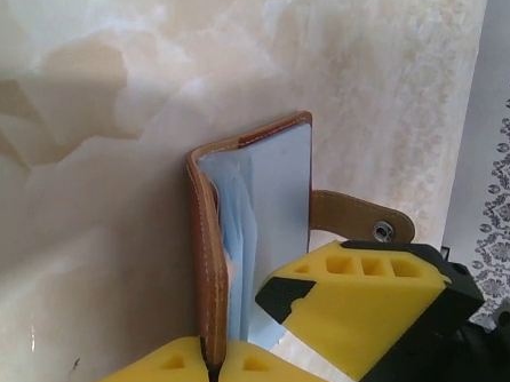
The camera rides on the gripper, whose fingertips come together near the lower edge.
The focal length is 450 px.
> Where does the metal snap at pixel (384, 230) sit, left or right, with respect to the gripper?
right
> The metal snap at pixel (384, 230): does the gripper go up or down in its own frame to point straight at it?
down
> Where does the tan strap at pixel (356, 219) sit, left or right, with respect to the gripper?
right
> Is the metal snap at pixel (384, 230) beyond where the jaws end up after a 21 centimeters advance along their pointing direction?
No
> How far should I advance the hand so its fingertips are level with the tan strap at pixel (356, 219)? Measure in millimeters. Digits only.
112
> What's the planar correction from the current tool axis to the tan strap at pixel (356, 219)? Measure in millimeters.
right by 64, down by 25
